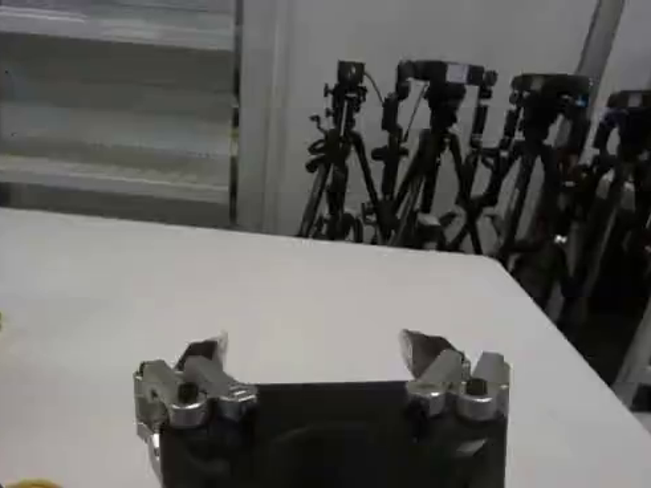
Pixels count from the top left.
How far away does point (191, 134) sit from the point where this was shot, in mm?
1432 millimeters
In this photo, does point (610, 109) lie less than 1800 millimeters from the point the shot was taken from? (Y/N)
Y
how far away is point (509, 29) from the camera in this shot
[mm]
1514 millimeters
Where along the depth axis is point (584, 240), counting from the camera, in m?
1.262 meters
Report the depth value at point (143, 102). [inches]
55.2 inches
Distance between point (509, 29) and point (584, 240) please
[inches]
30.1 inches
